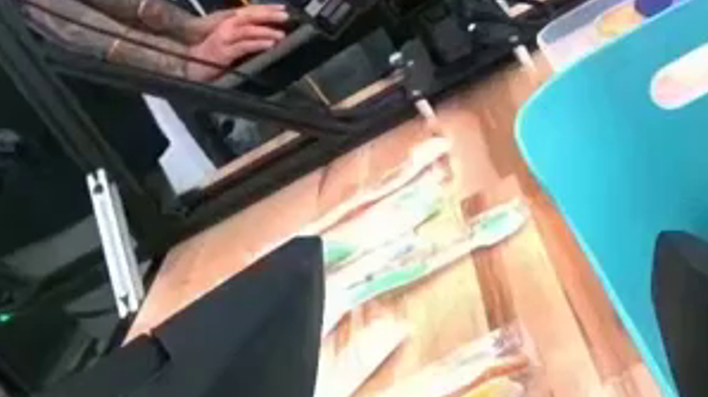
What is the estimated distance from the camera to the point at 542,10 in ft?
2.473

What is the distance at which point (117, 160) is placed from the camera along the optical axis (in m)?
0.782

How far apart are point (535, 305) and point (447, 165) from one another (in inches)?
8.95

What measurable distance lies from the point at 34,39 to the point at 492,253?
49.2cm

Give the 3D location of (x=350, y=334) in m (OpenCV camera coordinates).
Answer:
(-0.001, 0.081, 0.481)

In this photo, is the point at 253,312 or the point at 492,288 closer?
the point at 253,312

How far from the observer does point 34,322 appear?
34.37 inches

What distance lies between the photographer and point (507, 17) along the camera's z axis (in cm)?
73.7

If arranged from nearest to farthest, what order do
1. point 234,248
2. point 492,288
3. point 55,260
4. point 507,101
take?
point 492,288 → point 507,101 → point 234,248 → point 55,260

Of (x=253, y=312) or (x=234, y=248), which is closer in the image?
(x=253, y=312)

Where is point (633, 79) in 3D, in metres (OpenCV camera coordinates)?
(0.120, -0.051, 0.319)

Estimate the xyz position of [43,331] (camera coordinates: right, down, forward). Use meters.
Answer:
(-0.329, 0.140, 0.880)

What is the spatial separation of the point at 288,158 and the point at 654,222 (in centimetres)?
51.1

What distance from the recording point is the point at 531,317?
39.4 cm

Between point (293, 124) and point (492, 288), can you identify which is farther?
point (293, 124)

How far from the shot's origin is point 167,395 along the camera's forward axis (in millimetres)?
66

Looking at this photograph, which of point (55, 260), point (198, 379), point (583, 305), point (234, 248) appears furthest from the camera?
point (55, 260)

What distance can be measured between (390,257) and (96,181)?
37.1 cm

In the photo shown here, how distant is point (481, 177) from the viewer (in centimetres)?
56.4

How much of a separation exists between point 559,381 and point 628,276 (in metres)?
0.057

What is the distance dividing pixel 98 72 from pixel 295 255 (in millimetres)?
696

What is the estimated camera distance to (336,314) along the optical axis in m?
0.511

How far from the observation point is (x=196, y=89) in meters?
0.753
